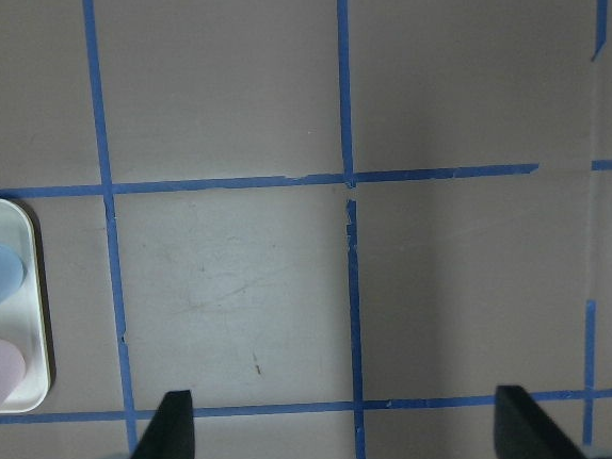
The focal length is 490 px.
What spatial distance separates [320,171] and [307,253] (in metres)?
0.084

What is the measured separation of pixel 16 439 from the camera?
53.1cm

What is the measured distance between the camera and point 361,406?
526mm

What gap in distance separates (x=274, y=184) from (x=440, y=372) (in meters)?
0.261

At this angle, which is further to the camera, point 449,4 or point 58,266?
point 58,266

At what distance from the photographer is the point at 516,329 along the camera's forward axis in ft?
1.685

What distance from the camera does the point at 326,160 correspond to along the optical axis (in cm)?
48.6

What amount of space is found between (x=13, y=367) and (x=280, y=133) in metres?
0.353

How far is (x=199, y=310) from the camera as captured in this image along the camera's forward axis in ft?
1.672

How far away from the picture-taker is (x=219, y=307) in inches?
20.04

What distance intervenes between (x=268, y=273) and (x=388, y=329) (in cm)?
13.8

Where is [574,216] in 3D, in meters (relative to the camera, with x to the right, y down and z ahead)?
(0.268, -0.013, 0.496)

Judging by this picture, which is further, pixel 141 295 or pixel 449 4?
pixel 141 295

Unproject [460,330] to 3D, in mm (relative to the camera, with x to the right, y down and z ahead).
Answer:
(159, 105, 514)

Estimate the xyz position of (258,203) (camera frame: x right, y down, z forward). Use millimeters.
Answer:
(-47, -26, 493)

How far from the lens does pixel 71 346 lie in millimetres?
515

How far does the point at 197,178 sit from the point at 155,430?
15.23 inches

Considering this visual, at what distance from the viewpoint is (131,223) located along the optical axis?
49.5 centimetres

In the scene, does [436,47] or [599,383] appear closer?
[436,47]

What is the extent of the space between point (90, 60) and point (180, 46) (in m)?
0.089

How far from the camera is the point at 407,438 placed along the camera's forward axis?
20.93 inches
